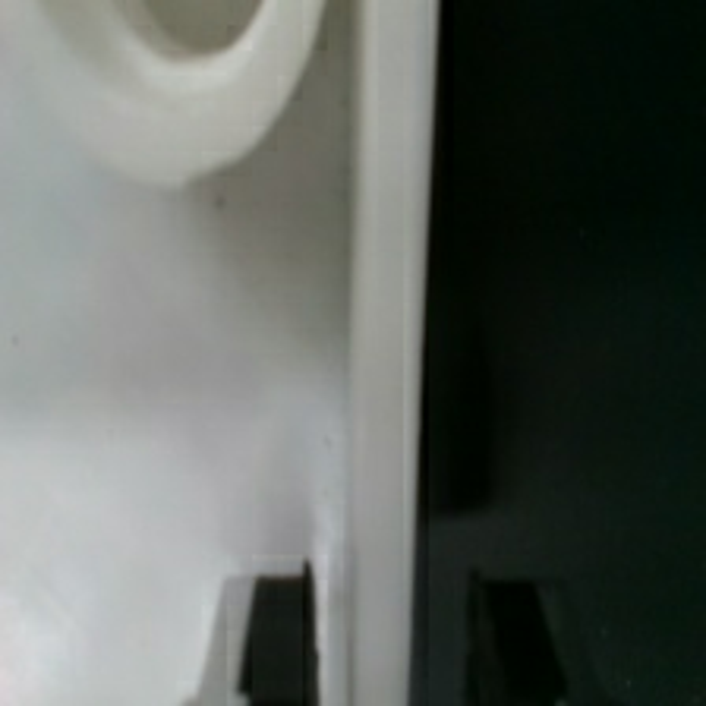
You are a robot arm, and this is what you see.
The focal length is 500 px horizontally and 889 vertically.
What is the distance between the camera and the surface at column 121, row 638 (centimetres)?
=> 10.0 centimetres
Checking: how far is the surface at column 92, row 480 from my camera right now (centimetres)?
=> 9.3 centimetres
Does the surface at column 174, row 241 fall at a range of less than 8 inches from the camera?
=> Yes
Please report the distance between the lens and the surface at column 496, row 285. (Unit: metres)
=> 0.097 metres
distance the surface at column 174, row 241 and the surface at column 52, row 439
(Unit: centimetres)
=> 3.1 centimetres
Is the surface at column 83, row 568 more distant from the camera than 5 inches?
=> No
